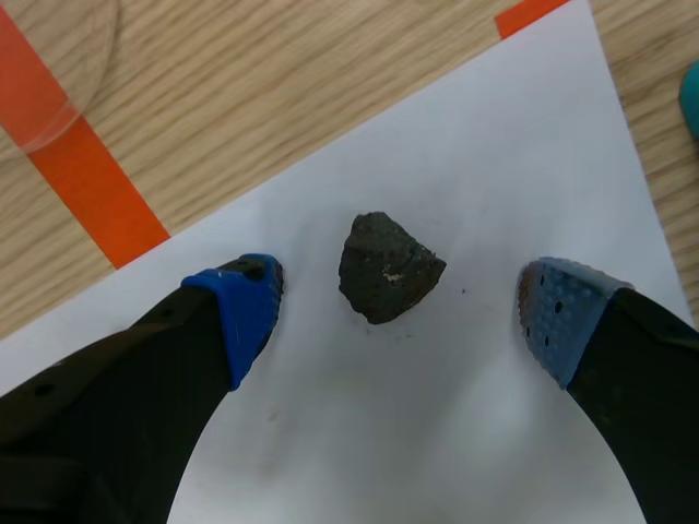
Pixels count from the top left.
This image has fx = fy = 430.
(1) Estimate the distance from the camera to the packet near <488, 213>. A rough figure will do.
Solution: I can't spot any packet.
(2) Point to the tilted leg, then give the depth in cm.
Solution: The camera can't see the tilted leg from here.
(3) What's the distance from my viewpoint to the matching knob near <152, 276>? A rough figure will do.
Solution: This image doesn't seem to have a matching knob in it.
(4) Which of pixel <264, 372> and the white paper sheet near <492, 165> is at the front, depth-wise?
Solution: the white paper sheet near <492, 165>
